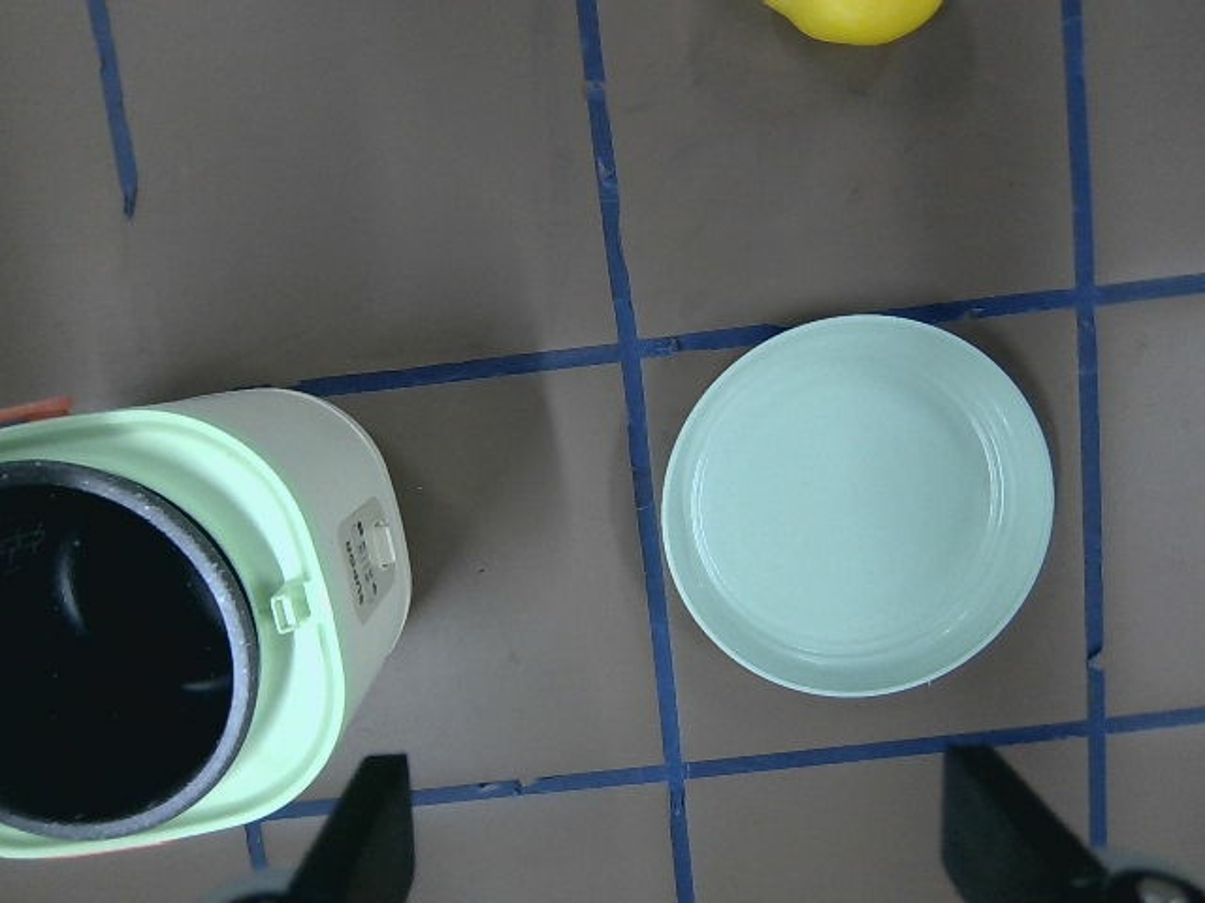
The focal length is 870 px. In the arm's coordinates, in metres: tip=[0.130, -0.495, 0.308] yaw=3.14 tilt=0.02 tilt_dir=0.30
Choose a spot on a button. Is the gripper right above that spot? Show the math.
Button: pixel (385, 546)
Going straight down, the gripper lands at: (644, 501)
Offset right in the picture ≈ -0.118 m
Offset up in the picture ≈ -0.005 m
Picture right, in the arm's axes = (cos(yaw), sin(yaw)) = (cos(3.14), sin(3.14)) = (-1.000, 0.002)
Picture up, in the arm's axes = (-sin(yaw), cos(yaw)) = (-0.002, -1.000)
Move = offset right × picture right + offset up × picture up = -0.118 × (-1.000, 0.002) + (-0.005) × (-0.002, -1.000) = (0.118, 0.005) m
Target = tip + move = (0.130, -0.495) + (0.118, 0.005) = (0.248, -0.490) m
Length of the move = √(0.118² + 0.005²) = 0.118 m
Lined up (within 0.02 m)? 0.118 ≥ 0.02, so no
